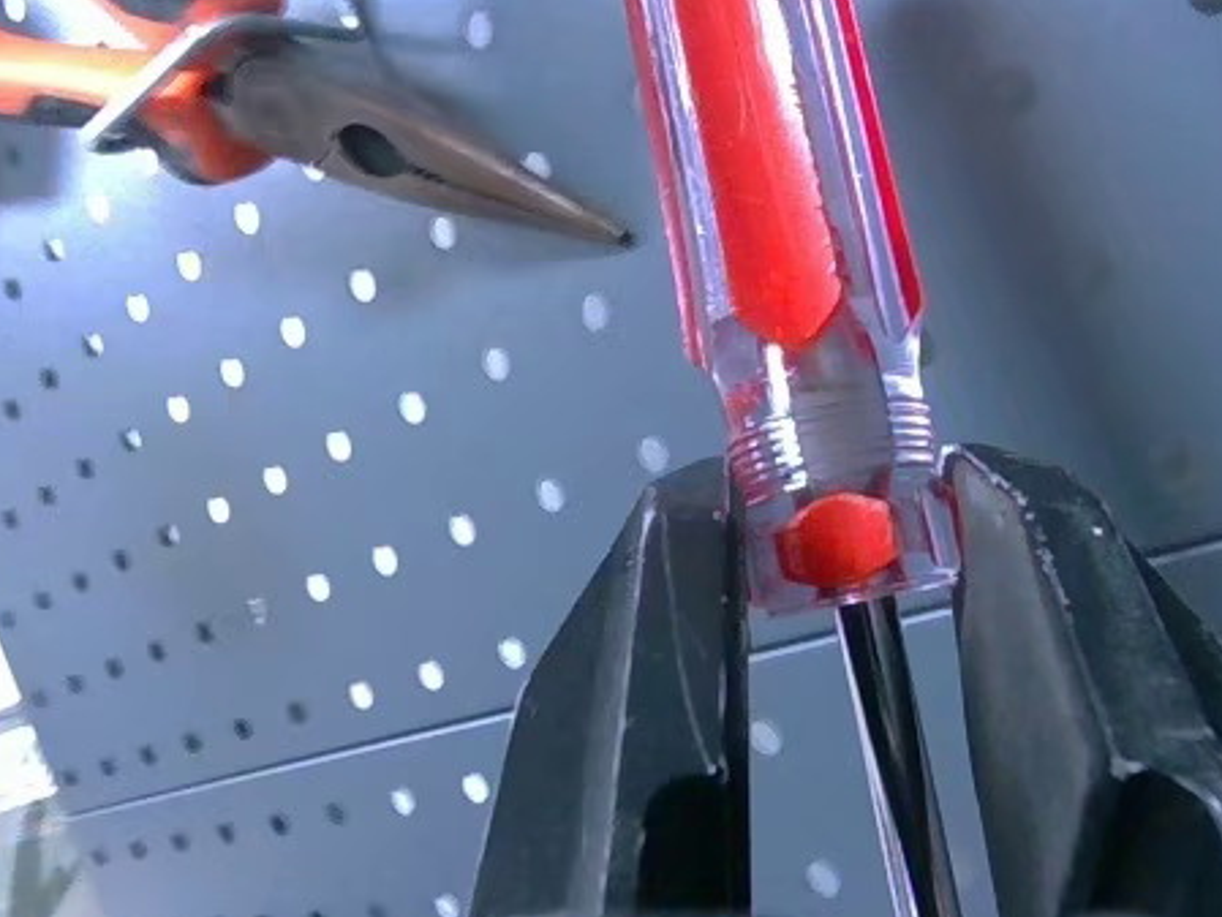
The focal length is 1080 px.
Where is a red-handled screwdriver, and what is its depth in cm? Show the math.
Pixel: (796, 276)
Edges: (717, 381), (916, 345)
Span in pixels = √((916 − 717)² + (381 − 345)²) = 202 px
True span ≈ 1.8 cm
Distance = focal length × true span / span in pixels = 1080 × 1.8 / 202 = 9.6 cm
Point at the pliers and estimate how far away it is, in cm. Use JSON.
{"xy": [257, 99], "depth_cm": 15.6}
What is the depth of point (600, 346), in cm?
16.8
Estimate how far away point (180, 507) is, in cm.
23.1
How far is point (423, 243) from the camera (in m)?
0.183
